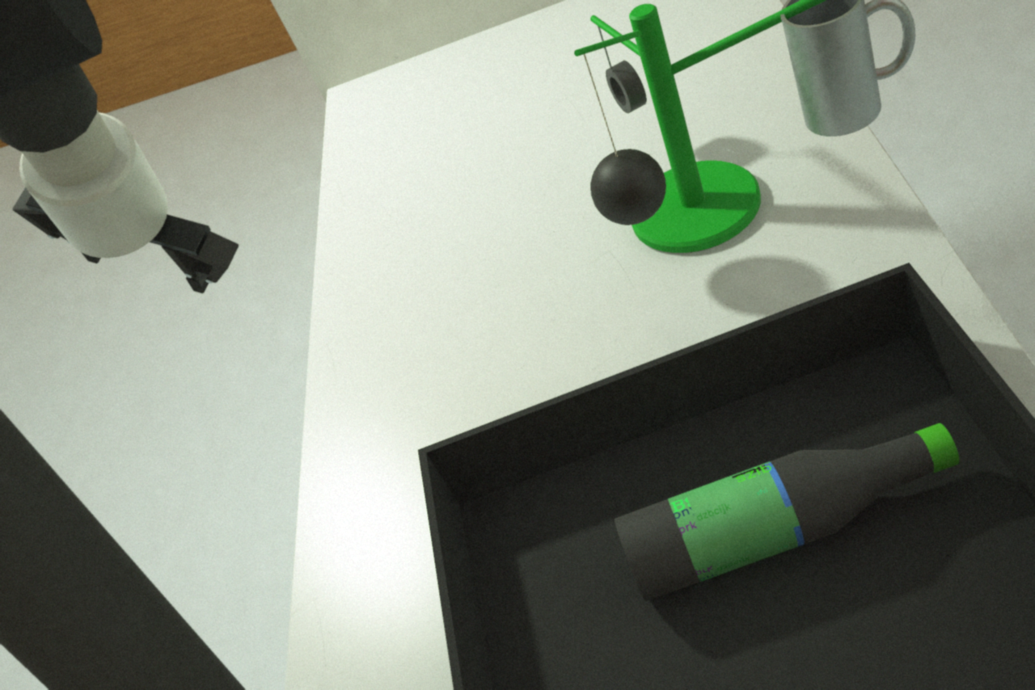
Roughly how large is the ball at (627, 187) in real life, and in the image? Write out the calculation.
Real size ≈ 6.5 cm
Edges: (601, 213), (655, 160)
Size in the image = √((655 - 601)² + (213 - 160)²) = 76 px
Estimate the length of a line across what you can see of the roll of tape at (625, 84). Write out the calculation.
Real size ≈ 4.8 cm
Edges: (615, 65), (637, 108)
Size in the image = √((637 - 615)² + (108 - 65)²) = 48 px
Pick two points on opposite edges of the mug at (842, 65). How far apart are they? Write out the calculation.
Real size ≈ 10.2 cm
Edges: (795, 76), (912, 50)
Size in the image = √((912 - 795)² + (76 - 50)²) = 120 px
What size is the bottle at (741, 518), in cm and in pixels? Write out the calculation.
Real size ≈ 23.1 cm
Edges: (627, 560), (953, 442)
Size in the image = √((953 - 627)² + (560 - 442)²) = 347 px
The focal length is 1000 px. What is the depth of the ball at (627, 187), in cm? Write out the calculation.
Distance = focal length × real size / size in the image = 1000 × 6.5 / 76 = 85.5 cm
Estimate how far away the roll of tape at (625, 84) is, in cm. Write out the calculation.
Distance = focal length × real size / size in the image = 1000 × 4.8 / 48 = 100.0 cm
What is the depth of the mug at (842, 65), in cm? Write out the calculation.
Distance = focal length × real size / size in the image = 1000 × 10.2 / 120 = 85.0 cm
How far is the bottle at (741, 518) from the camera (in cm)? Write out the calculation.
Distance = focal length × real size / size in the image = 1000 × 23.1 / 347 = 66.6 cm
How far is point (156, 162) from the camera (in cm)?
340.4
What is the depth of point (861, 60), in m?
0.82
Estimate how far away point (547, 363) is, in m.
0.91
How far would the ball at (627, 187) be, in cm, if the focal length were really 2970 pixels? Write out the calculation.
Distance = focal length × real size / size in the image = 2970 × 6.5 / 76 = 254.0 cm
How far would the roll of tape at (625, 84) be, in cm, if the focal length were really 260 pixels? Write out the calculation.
Distance = focal length × real size / size in the image = 260 × 4.8 / 48 = 26.0 cm
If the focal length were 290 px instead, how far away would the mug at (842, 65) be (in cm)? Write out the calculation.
Distance = focal length × real size / size in the image = 290 × 10.2 / 120 = 24.6 cm
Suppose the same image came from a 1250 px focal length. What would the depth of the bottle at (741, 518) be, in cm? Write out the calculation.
Distance = focal length × real size / size in the image = 1250 × 23.1 / 347 = 83.2 cm
